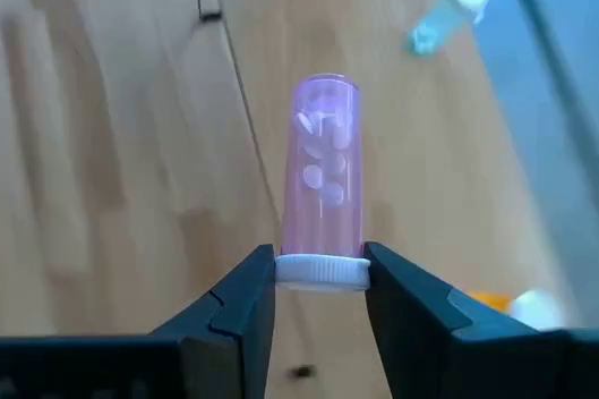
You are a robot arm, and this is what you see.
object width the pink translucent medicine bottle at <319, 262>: 23 mm
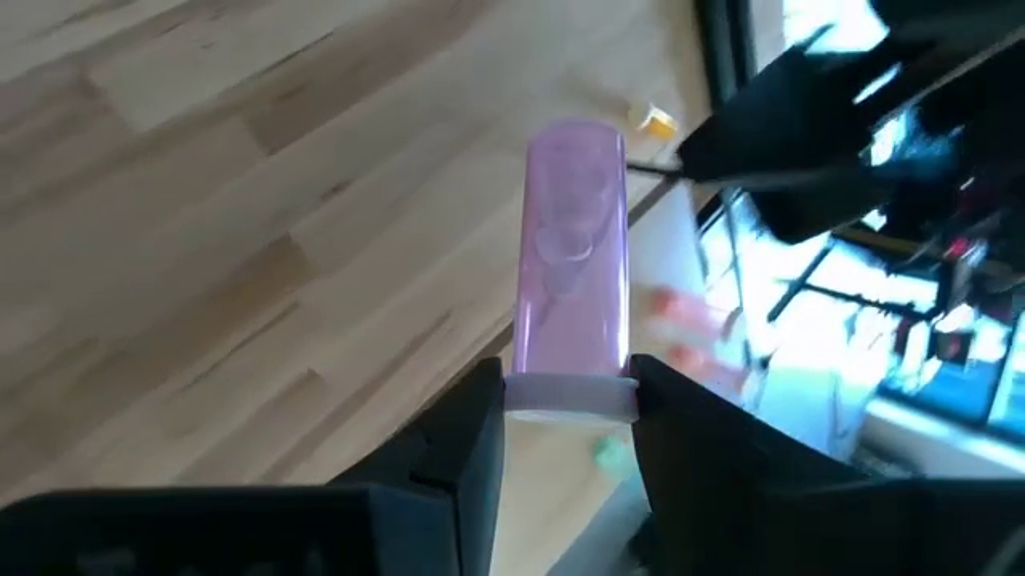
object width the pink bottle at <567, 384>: 23 mm
